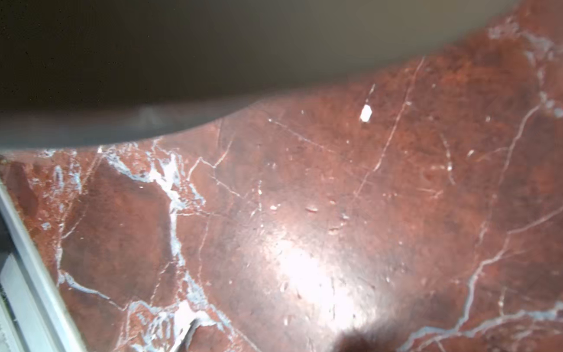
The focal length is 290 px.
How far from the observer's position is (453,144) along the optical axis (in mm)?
86

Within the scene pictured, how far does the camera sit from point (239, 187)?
5.07 inches

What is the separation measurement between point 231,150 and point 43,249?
0.158m

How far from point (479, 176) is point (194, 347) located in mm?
131

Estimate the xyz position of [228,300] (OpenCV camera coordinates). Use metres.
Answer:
(-0.022, 0.050, 0.124)

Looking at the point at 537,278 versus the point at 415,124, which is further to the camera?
the point at 415,124

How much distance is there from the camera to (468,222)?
0.265ft

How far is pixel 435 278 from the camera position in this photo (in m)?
0.083

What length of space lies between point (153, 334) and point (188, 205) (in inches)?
2.41

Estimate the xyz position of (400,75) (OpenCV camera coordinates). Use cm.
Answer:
(4.1, -3.2, 9.9)

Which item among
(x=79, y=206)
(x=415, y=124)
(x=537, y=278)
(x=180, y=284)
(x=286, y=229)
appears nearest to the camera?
(x=537, y=278)

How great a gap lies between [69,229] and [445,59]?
0.711 feet

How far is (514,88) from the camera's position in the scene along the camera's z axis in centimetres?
8.0

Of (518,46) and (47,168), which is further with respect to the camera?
(47,168)

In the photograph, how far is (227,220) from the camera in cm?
13.0

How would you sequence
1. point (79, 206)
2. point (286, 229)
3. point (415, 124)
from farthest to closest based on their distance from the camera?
1. point (79, 206)
2. point (286, 229)
3. point (415, 124)

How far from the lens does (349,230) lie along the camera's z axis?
10.0 centimetres

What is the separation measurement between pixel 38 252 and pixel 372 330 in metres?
0.220

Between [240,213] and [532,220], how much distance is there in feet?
0.338

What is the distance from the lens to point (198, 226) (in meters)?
0.138

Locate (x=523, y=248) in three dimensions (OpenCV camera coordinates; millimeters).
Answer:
(68, 19, 72)

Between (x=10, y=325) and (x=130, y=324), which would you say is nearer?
(x=130, y=324)

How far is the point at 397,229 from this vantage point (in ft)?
0.300
